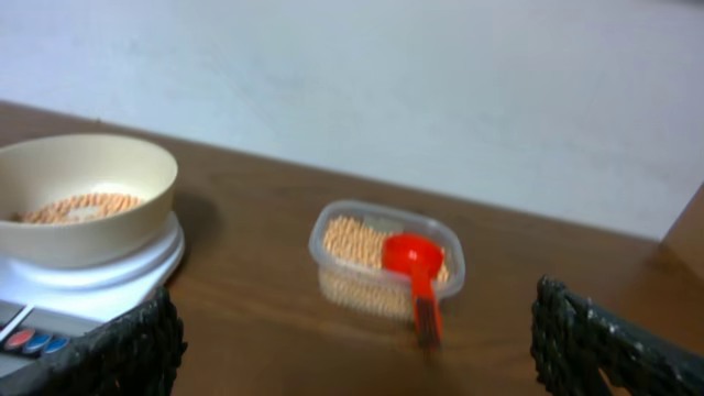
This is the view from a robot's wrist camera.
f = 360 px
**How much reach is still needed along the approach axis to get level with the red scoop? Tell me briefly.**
Something like 23.7 cm.

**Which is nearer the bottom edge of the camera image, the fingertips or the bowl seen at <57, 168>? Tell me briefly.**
The fingertips are nearer the bottom of the camera image than the bowl seen at <57, 168>.

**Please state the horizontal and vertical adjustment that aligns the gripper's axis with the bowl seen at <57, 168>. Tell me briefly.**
Move the gripper 30.5 cm left and 5.6 cm down.

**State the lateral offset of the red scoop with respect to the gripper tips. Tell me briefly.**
6.8 cm right, approximately.

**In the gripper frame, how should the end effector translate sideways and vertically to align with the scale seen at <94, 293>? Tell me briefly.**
Shift 22.5 cm left and 13.5 cm down.

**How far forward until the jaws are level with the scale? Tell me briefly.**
That'd be 17.4 cm.

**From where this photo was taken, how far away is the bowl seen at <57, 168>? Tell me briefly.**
Depth: 36.9 cm.

